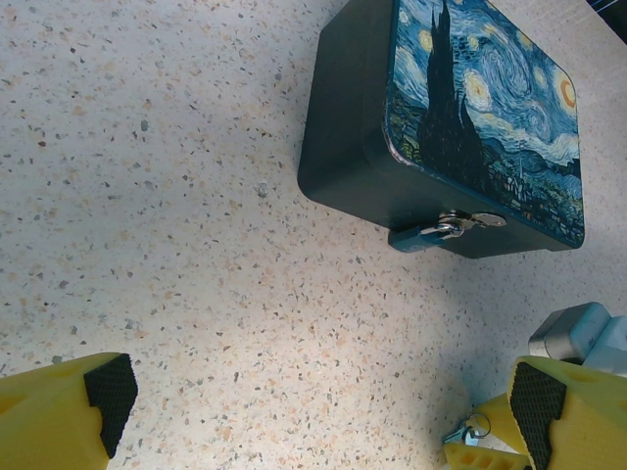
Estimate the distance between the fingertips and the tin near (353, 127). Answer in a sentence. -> The straight-line distance between the gripper tips and the tin near (353, 127) is 11.9 cm.
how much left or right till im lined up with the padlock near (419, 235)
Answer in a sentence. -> I need to move sideways to line up with the padlock near (419, 235), and the move is 6.0 cm to the right.
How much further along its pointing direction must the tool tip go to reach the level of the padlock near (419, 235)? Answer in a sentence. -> The remaining forward travel before the fingers are even with the padlock near (419, 235) is 13.7 cm.
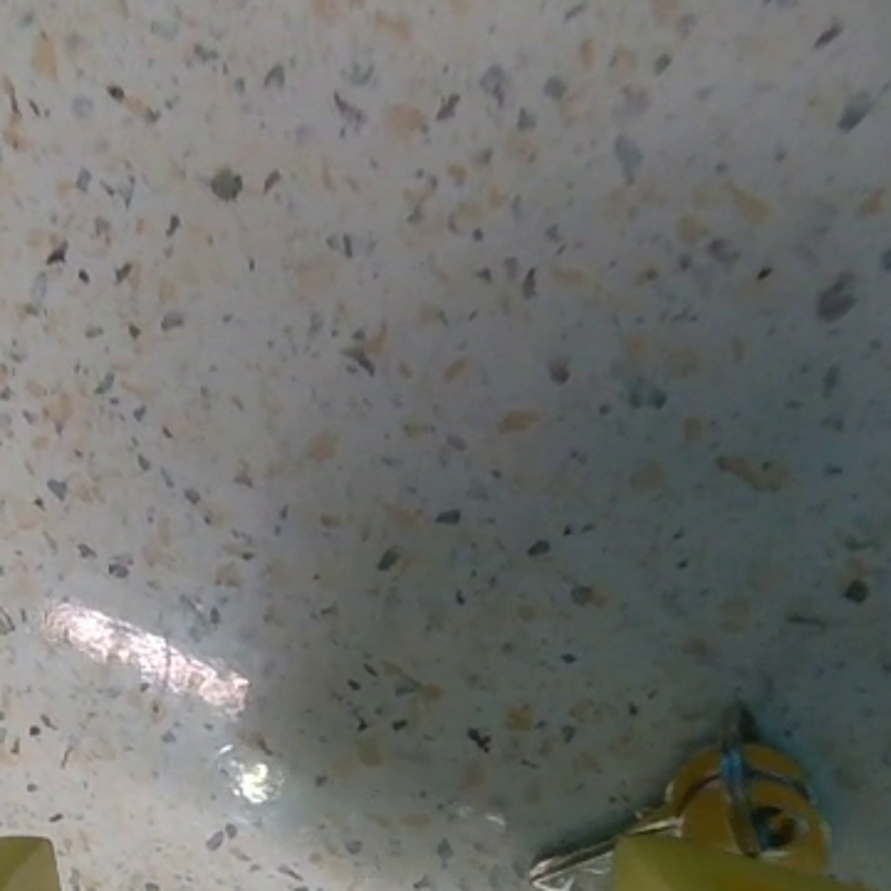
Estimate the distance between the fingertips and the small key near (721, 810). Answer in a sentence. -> The straight-line distance between the gripper tips and the small key near (721, 810) is 4.0 cm.
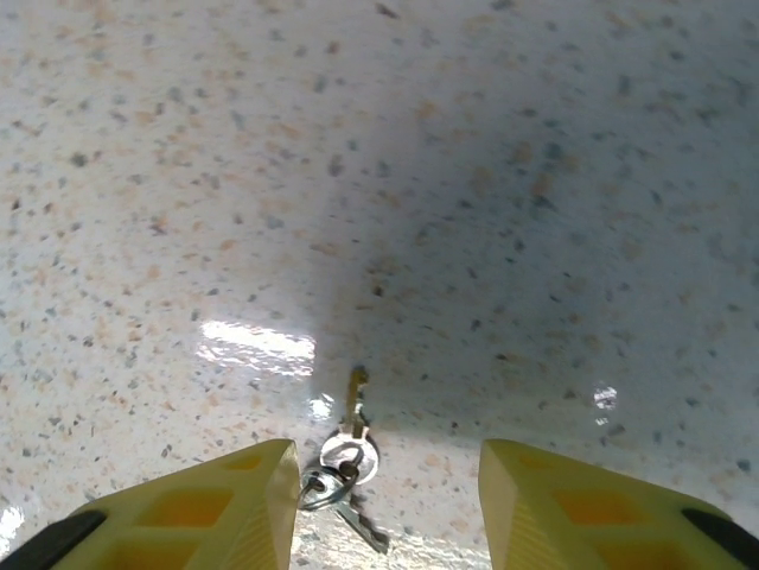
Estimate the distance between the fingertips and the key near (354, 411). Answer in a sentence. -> The straight-line distance between the gripper tips and the key near (354, 411) is 1.9 cm.
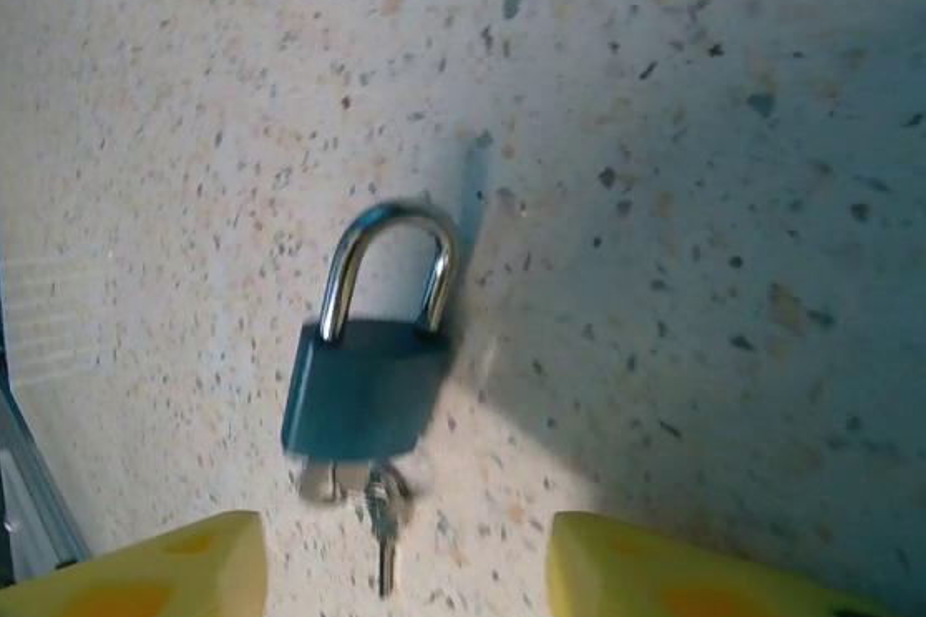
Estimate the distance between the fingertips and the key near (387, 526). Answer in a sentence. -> The straight-line distance between the gripper tips and the key near (387, 526) is 4.0 cm.
